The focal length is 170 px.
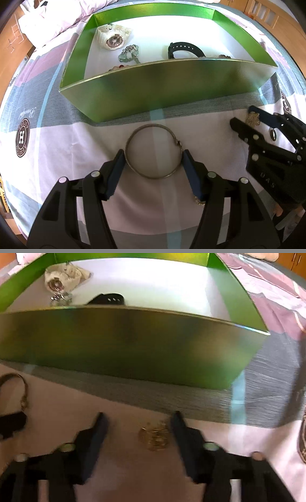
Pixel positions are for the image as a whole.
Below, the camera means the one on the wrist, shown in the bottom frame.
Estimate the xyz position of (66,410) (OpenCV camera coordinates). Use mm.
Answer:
(-71, 28, 121)

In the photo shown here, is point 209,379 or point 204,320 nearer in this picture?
point 204,320

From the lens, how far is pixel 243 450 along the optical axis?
4.49 inches

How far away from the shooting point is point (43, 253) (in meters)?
0.356

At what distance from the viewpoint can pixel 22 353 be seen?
0.125m

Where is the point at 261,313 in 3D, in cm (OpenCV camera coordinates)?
(19.0, -10.8, 22.5)

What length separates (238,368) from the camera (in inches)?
4.47

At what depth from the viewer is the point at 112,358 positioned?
0.393 ft

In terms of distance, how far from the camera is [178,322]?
0.085 m

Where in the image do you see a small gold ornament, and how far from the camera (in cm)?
[154,436], 11.6 cm

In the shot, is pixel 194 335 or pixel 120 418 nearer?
pixel 194 335

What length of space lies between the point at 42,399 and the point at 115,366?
0.075 metres

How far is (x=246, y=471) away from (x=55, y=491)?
8.9 centimetres

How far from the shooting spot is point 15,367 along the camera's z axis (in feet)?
0.454

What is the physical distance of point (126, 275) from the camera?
0.241 m

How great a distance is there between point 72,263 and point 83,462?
1.015 feet

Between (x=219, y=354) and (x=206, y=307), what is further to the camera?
(x=206, y=307)

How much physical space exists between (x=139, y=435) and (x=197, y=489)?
6.2 centimetres
